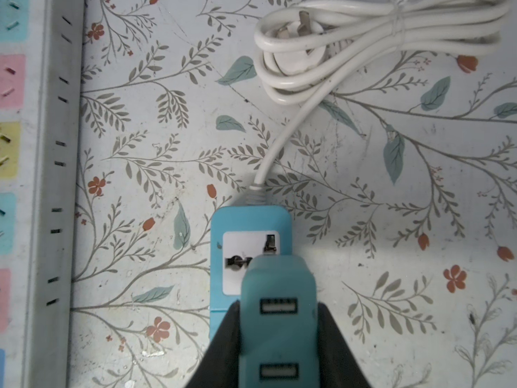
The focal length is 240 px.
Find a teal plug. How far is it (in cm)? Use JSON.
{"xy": [279, 372], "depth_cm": 7.5}
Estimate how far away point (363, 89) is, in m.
0.179
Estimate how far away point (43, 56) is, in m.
0.154
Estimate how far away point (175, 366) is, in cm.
16.2
